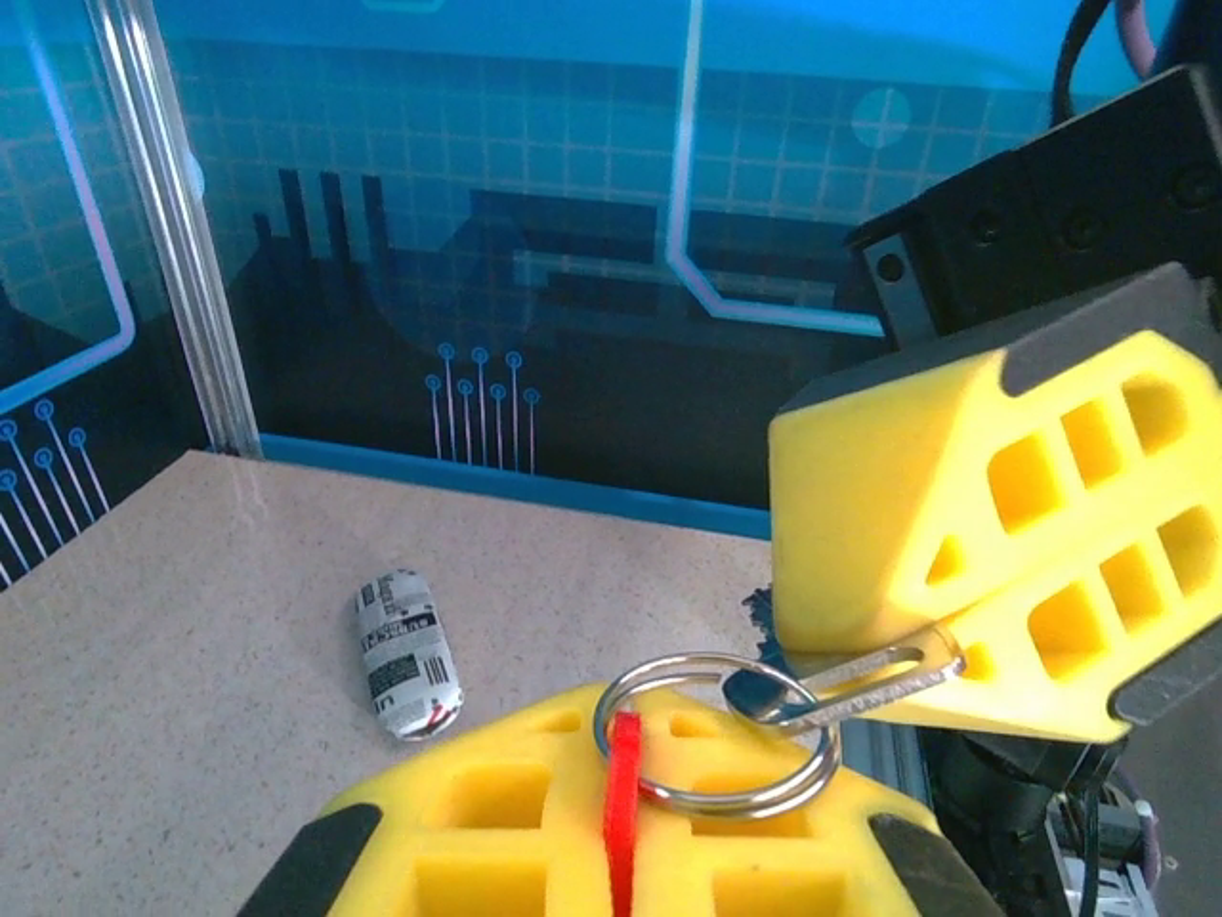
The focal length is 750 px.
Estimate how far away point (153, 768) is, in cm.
49.5
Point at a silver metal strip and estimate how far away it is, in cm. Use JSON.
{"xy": [125, 29], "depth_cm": 64.1}
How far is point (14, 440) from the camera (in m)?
0.627
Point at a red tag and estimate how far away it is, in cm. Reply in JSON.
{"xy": [625, 730], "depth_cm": 7.4}
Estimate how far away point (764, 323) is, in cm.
68.4
